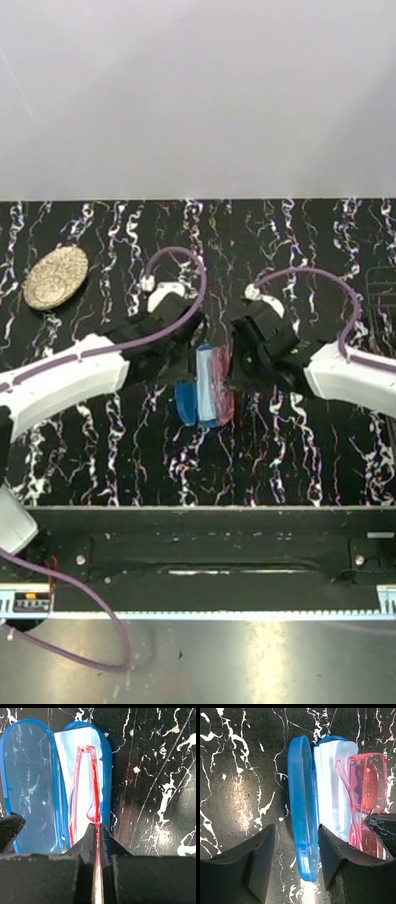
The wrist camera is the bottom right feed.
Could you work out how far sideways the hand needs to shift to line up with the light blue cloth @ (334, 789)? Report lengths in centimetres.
Right 4.4 cm.
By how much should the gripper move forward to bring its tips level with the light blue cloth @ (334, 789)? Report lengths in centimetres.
About 5.4 cm.
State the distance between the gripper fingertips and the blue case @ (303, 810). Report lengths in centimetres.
About 1.9 cm.
